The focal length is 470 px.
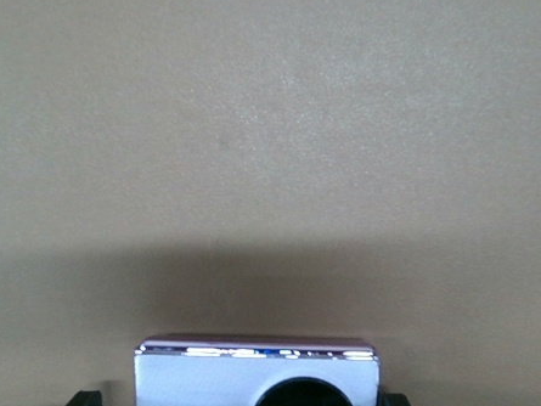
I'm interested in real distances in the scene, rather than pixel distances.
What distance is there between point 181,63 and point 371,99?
0.196 feet

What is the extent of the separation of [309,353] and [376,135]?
0.227 ft

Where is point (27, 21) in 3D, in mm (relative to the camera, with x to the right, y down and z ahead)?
(-75, -56, 148)

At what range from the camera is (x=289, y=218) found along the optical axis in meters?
0.148

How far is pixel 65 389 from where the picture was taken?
0.151 m

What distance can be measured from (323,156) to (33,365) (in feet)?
0.380

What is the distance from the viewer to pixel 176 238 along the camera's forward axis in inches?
5.87

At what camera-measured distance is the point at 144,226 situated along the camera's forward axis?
0.149 meters

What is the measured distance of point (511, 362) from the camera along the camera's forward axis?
14.8cm

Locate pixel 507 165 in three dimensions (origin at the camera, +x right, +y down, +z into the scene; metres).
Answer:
(0.074, -0.012, 0.147)

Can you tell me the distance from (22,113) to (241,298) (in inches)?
3.55

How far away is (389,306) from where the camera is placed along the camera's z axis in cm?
14.8

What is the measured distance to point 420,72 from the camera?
0.482 feet

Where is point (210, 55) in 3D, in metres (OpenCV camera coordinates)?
(-0.018, -0.045, 0.148)

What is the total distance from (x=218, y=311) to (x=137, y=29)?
0.092 m

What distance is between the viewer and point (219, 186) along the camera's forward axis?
5.84 inches

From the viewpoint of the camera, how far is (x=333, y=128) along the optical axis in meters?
0.148

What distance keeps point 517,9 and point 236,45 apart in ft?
0.285
